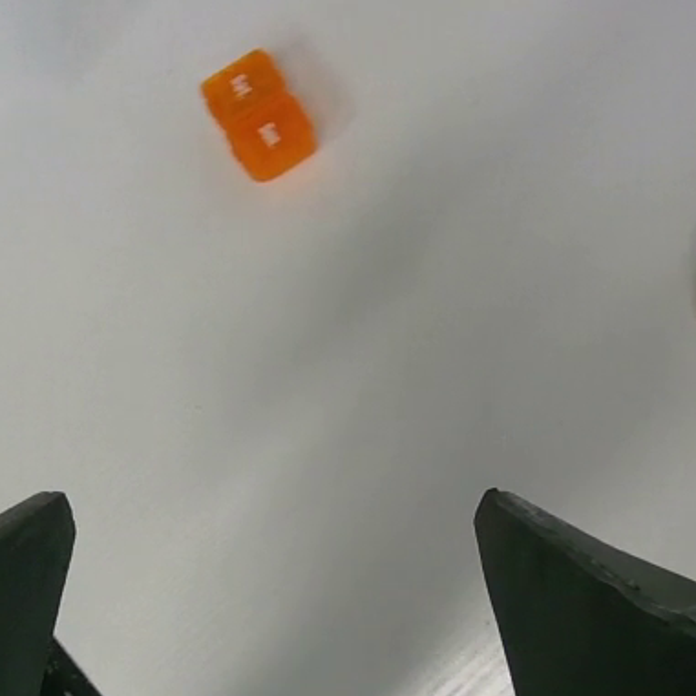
What does the small orange translucent plastic box measure across?
[A] 0.037 m
[B] 0.018 m
[C] 0.009 m
[D] 0.004 m

[A] 0.037 m

Guess how far the small orange translucent plastic box is from the lens.
[A] 0.527 m
[B] 0.356 m

[B] 0.356 m

